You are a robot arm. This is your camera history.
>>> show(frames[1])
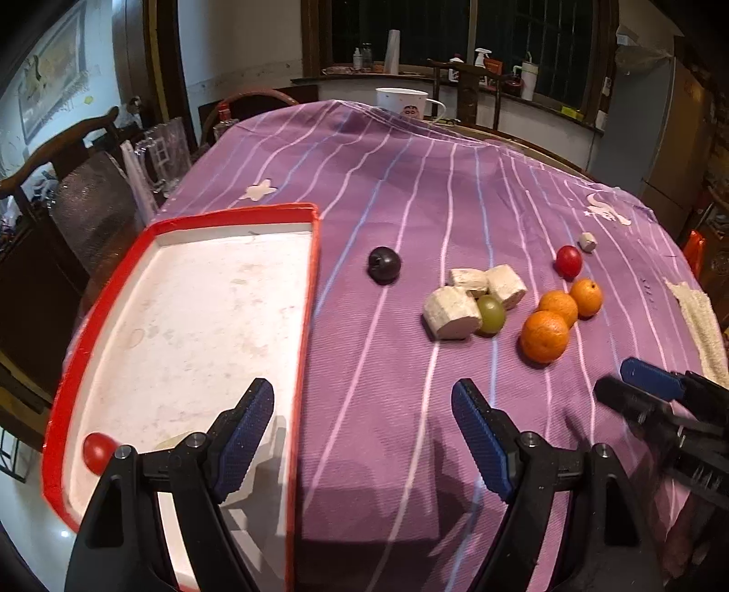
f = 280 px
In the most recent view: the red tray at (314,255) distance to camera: 19.8 cm.
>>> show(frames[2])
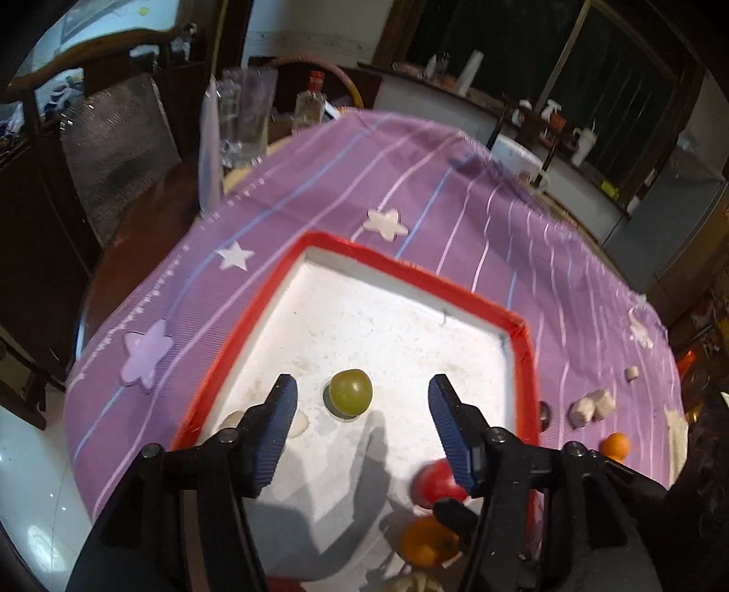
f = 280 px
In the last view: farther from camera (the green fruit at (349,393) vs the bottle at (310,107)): The bottle.
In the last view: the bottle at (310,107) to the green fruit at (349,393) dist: 50.3 cm.
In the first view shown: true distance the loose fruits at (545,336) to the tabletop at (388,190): 23.9 cm.
